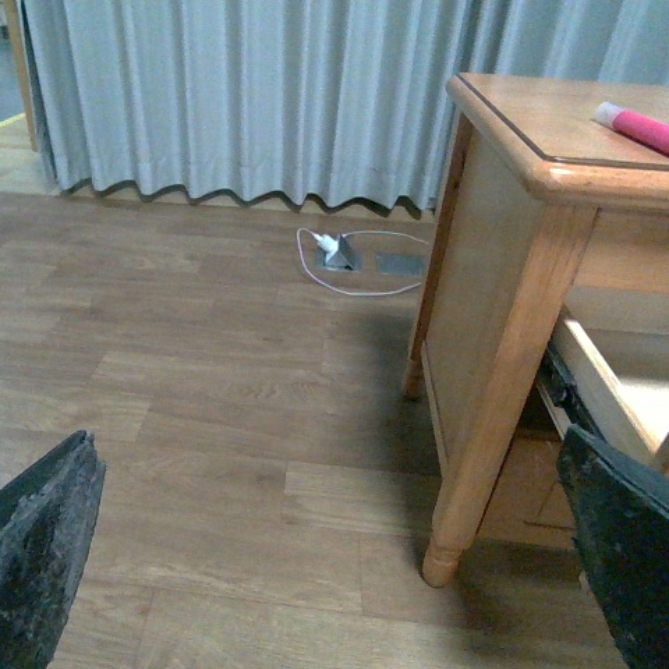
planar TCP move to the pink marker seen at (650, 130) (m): 0.270 to the right, then 0.003 up
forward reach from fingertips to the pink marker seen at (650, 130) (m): 0.347
